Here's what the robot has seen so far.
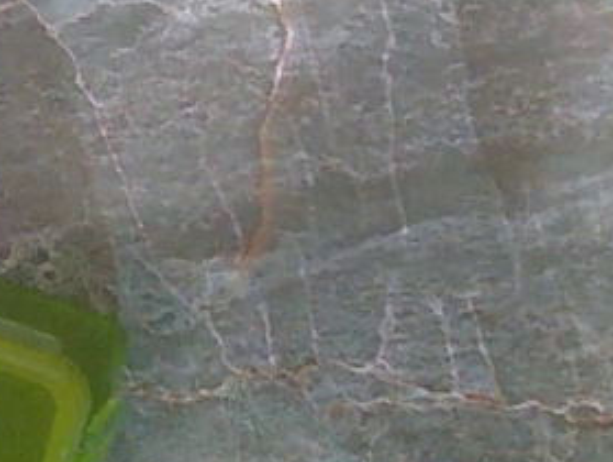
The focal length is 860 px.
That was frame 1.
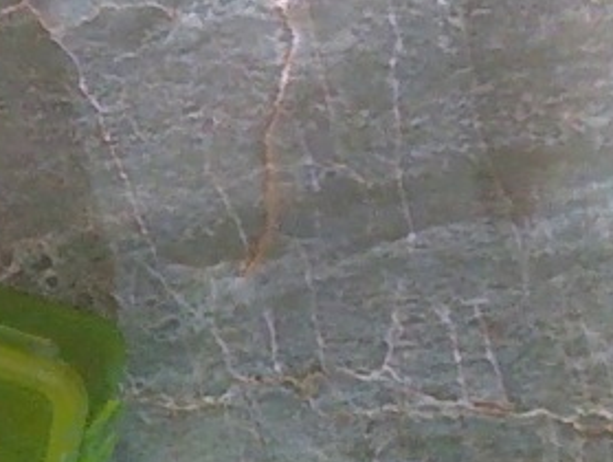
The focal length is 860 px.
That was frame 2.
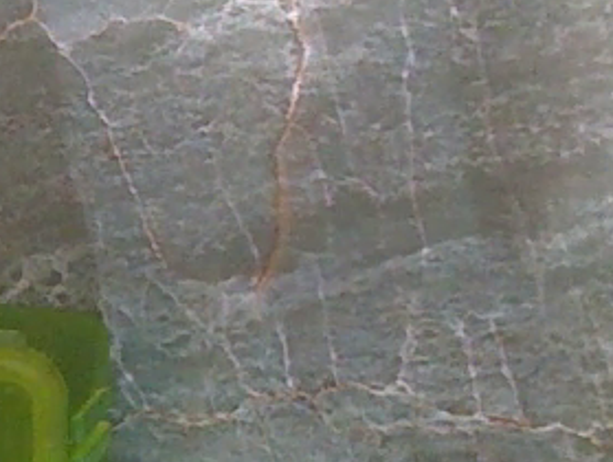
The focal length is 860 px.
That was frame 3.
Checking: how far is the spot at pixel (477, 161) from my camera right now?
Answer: Roughly 10.0 centimetres.
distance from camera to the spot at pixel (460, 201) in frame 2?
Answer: About 10.2 centimetres.
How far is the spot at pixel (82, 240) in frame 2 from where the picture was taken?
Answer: Roughly 11.0 centimetres from the viewpoint.
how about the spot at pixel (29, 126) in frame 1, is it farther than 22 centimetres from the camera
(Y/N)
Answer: N
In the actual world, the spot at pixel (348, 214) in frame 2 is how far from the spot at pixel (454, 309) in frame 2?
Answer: ~1.7 centimetres
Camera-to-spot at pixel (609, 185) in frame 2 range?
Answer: 10.0 centimetres, roughly.
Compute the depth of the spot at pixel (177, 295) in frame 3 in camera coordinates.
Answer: 10.8 centimetres from the camera.
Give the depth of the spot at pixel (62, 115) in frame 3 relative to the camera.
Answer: It's 10.6 centimetres away.
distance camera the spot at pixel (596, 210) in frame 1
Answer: Maybe 10.2 centimetres.
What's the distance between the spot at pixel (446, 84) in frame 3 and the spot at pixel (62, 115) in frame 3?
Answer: About 4.7 centimetres, straight-line.
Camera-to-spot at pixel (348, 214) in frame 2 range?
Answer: About 10.4 centimetres from the camera.
